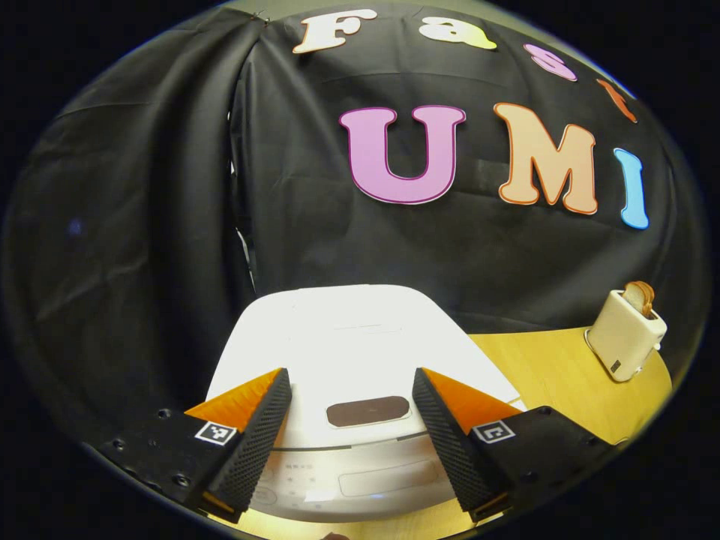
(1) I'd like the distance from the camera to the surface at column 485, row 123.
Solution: Close to 39cm.
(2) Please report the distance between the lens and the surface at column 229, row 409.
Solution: The camera is 8cm from the surface at column 229, row 409.
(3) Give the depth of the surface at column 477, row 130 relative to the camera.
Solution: The camera is 40cm from the surface at column 477, row 130.
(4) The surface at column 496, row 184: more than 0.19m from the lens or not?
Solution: yes
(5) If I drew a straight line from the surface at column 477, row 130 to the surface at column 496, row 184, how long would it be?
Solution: I get 15cm.
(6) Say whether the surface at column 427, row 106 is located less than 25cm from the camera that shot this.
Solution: no
